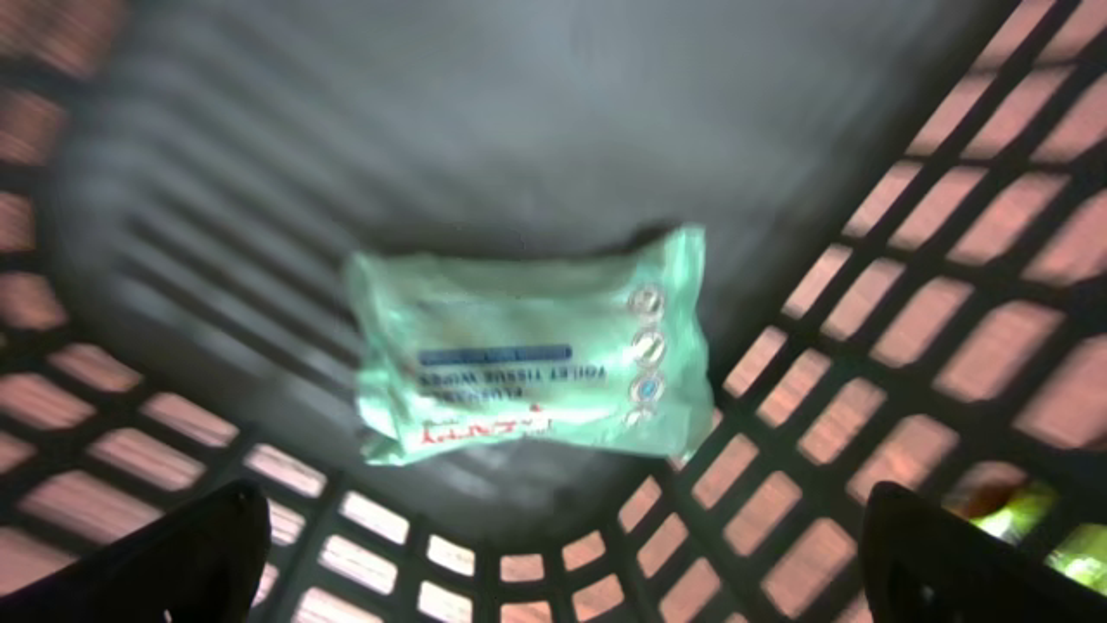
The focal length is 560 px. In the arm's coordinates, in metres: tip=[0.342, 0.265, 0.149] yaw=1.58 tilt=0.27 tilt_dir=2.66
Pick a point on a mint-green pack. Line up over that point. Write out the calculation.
Mint-green pack: pixel (524, 348)
Spot straight below the gripper: (516, 351)
Error right in the image ≈ 0.003 m
Error up in the image ≈ 0.001 m
Image right, in the arm's axes = (cos(yaw), sin(yaw)) = (cos(1.58), sin(1.58)) = (-0.009, 1.000)
Image up, in the arm's axes = (-sin(yaw), cos(yaw)) = (-1.000, -0.009)
Move = error right × image right + error up × image up = 0.003 × (-0.009, 1.000) + 0.001 × (-1.000, -0.009) = (-0.001, 0.003) m
Goal = tip + move = (0.342, 0.265) + (-0.001, 0.003) = (0.341, 0.268) m
Length of the move = √((-0.001)² + 0.003²) = 0.003 m
Lined up already (within 0.02 m)? 0.003 < 0.02, so yes
